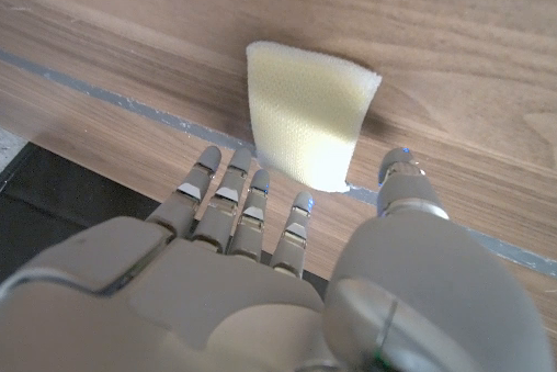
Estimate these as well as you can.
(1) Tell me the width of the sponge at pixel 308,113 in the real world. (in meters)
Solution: 0.072 meters.
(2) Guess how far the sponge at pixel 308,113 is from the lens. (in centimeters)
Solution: 14.4 centimeters.
